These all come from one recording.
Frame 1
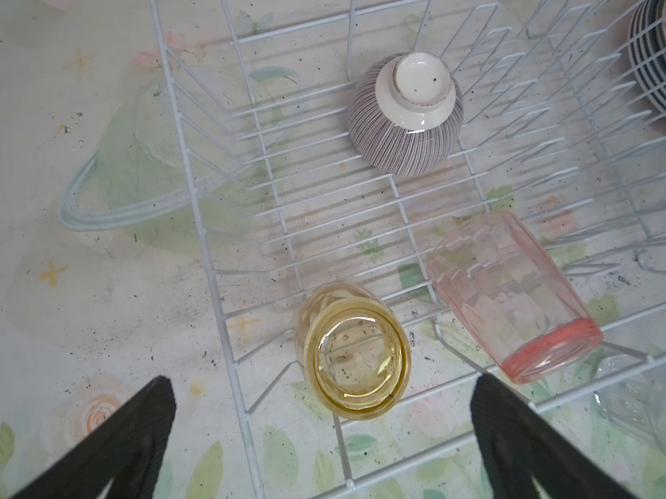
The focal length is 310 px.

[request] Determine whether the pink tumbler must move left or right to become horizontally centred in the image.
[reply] Left
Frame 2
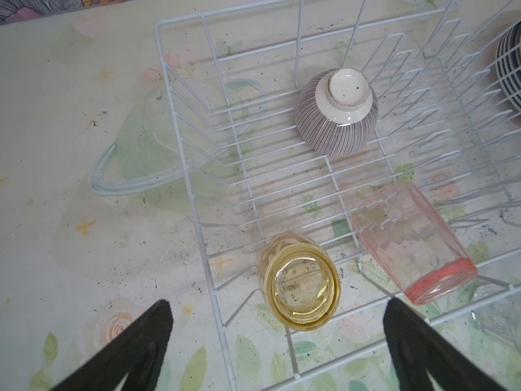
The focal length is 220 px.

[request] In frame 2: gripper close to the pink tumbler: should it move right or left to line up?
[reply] Right
